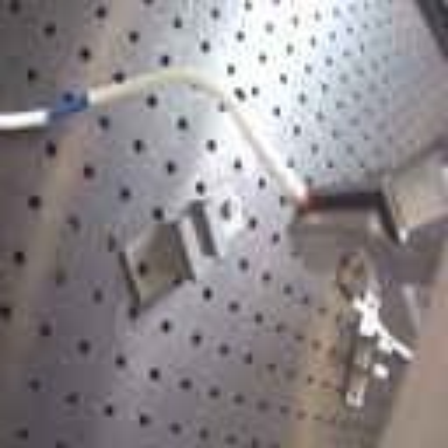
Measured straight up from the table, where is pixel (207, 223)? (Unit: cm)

2.5 centimetres

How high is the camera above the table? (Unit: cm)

21.2 centimetres

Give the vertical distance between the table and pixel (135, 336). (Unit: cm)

0.0 centimetres

